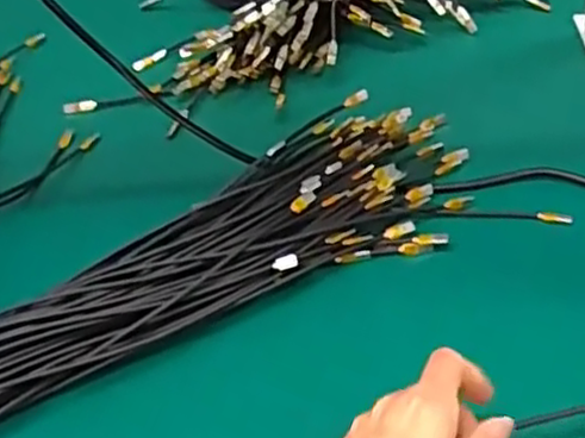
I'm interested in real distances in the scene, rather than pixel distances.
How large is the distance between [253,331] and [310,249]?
68 mm

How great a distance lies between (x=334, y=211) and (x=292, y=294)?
0.07 metres

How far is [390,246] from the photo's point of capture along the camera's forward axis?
0.57 meters

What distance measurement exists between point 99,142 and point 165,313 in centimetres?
28.8

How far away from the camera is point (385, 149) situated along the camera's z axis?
2.111 ft

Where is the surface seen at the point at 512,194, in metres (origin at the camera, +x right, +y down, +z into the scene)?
(0.166, -0.018, 0.598)

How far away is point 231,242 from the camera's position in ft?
1.85

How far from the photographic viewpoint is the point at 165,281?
551 mm

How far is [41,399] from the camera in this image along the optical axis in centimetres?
51.1

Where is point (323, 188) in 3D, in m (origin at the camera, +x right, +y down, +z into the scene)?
(0.023, -0.023, 0.599)

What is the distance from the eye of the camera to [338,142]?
0.64m

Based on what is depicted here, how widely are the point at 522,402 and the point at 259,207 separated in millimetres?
225

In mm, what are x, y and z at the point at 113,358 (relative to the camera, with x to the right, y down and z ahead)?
(-110, 87, 518)

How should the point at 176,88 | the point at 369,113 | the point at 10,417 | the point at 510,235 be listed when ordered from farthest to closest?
the point at 176,88, the point at 369,113, the point at 510,235, the point at 10,417

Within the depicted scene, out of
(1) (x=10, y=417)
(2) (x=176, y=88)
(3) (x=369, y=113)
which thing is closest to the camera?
(1) (x=10, y=417)

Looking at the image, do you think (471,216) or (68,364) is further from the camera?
(471,216)

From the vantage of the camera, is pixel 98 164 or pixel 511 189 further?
pixel 98 164

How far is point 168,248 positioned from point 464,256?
0.679 ft

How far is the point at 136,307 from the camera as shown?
1.754 feet

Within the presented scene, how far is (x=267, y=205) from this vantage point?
0.58 meters

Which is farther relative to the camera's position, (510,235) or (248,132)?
(248,132)

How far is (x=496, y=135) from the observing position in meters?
0.66

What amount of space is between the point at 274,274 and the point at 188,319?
6.4 cm
